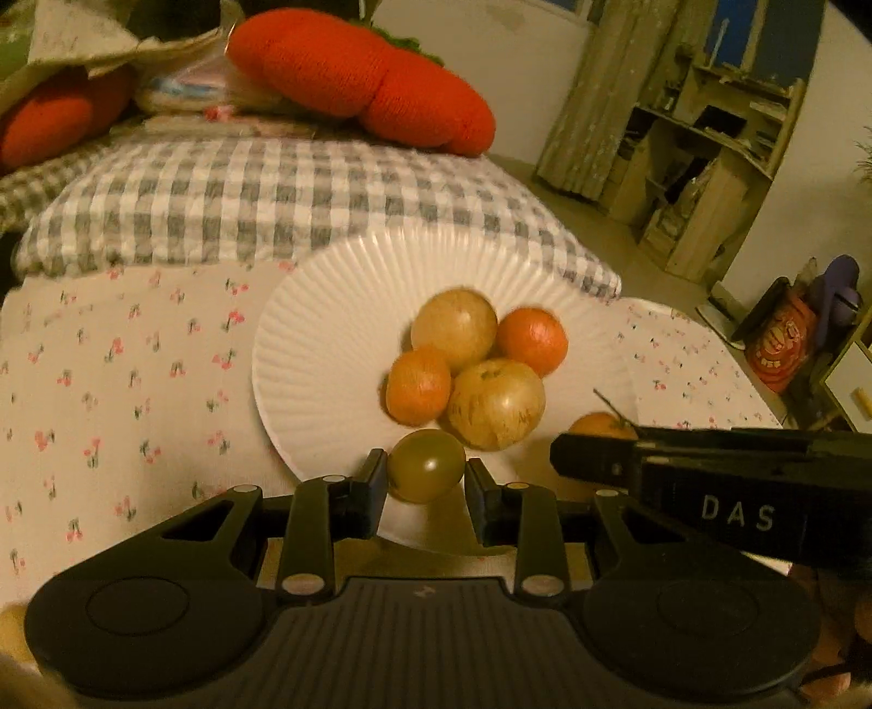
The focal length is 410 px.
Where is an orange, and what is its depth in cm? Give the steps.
Pixel: (531, 336)
Edges: (503, 320), (565, 357)
Apparent span = sqrt((565 - 503)^2 + (357 - 320)^2) = 72 px
Actual span ≈ 4.3 cm
Depth = focal length * actual span / apparent span = 410 * 4.3 / 72 = 24.5 cm
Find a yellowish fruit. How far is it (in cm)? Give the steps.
Pixel: (497, 397)
Edges: (485, 450), (508, 359)
Apparent span = sqrt((508 - 485)^2 + (450 - 359)^2) = 94 px
Actual span ≈ 4.8 cm
Depth = focal length * actual span / apparent span = 410 * 4.8 / 94 = 20.9 cm
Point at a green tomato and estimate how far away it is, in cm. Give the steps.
Pixel: (428, 461)
Edges: (426, 428), (426, 503)
Apparent span = 503 - 428 = 75 px
Actual span ≈ 2.9 cm
Depth = focal length * actual span / apparent span = 410 * 2.9 / 75 = 15.9 cm
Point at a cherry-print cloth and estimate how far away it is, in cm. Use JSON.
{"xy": [128, 414], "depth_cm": 18.5}
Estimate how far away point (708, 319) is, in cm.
136.6
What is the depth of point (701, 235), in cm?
151.4
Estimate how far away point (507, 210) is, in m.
0.37
